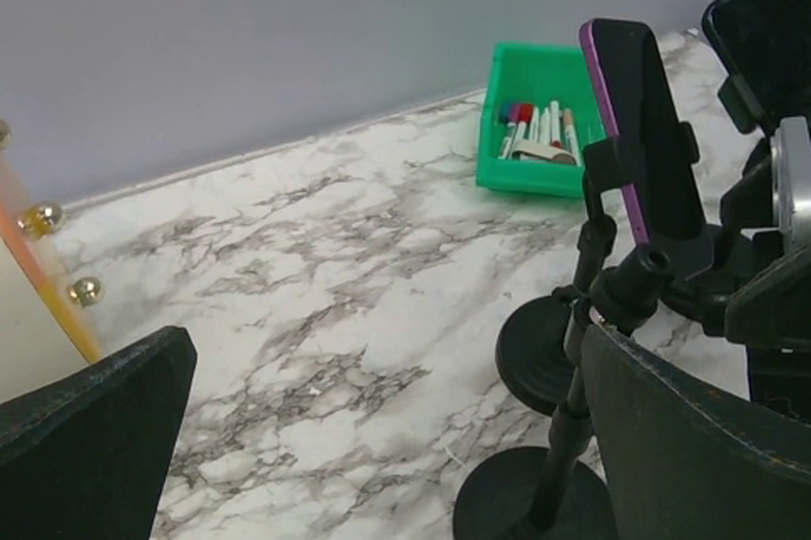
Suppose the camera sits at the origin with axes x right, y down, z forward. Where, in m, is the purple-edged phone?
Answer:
[0.132, -0.032, 0.352]
